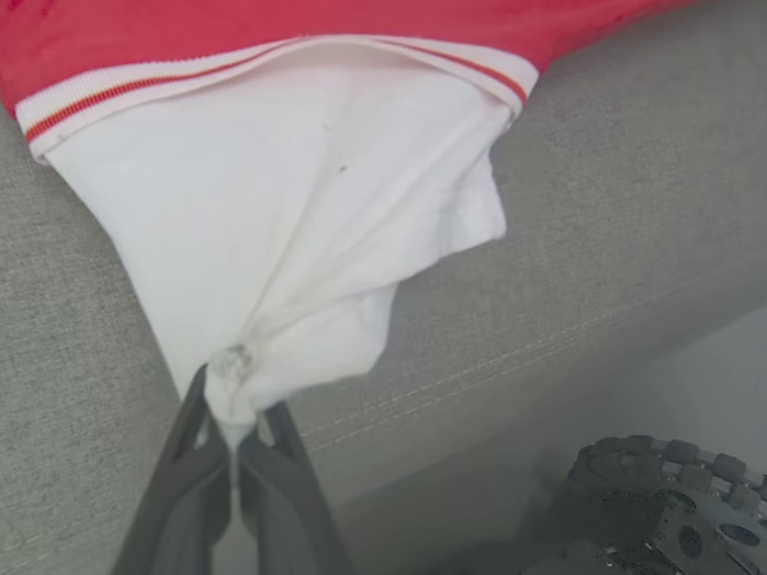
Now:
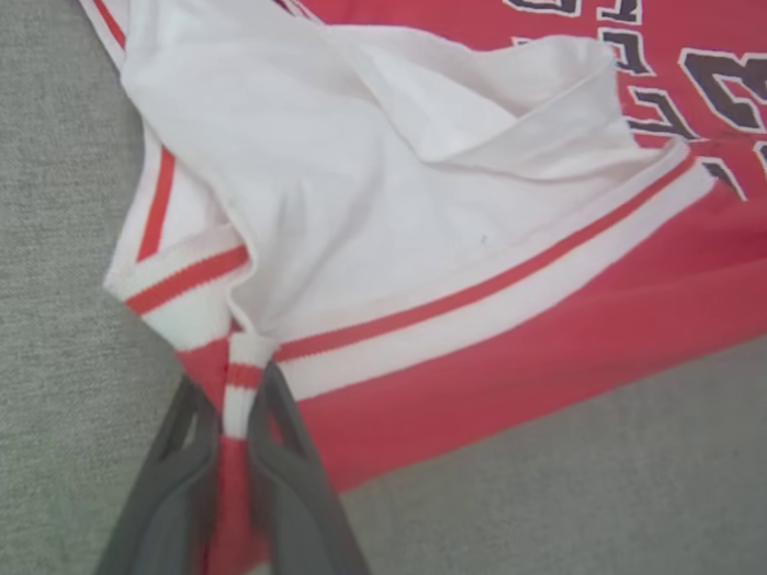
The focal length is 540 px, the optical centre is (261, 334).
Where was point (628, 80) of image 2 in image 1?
out of view
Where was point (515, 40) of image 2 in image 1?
out of view
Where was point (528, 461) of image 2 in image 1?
hidden
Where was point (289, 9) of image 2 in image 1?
out of view
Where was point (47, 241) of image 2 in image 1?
out of view
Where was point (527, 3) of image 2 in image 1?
out of view
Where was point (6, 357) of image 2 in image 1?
out of view
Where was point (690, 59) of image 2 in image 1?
out of view
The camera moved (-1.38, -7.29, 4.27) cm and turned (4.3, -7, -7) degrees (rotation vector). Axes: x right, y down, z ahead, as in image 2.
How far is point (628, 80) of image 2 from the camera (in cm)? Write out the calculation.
Same point in image 1: out of view, so can't triangulate
Estimated depth ≈ 20.3 cm
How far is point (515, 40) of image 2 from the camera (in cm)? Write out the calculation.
Same point in image 1: out of view, so can't triangulate
Estimated depth ≈ 19.6 cm
